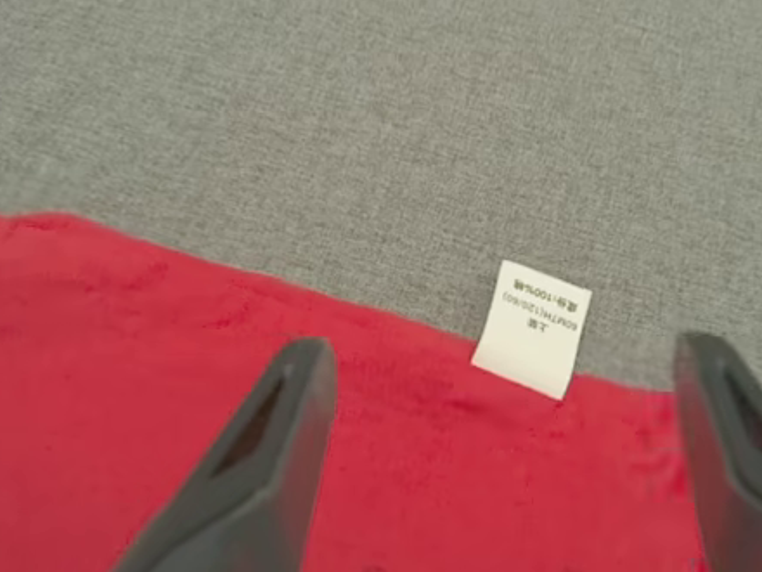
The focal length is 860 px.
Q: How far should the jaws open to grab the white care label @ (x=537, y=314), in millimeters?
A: The white care label @ (x=537, y=314): about 25 mm.
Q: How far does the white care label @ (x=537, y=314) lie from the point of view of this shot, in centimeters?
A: 22.3 cm.
